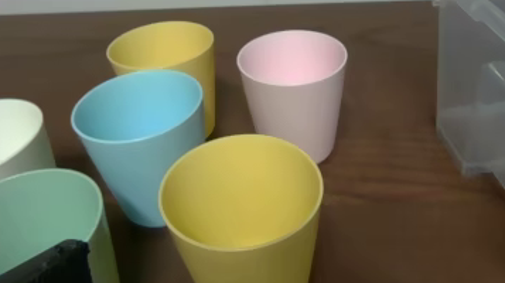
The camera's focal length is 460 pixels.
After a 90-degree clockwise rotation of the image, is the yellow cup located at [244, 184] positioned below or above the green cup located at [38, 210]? Below.
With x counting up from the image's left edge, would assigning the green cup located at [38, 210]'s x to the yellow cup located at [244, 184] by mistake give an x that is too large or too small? Too small.
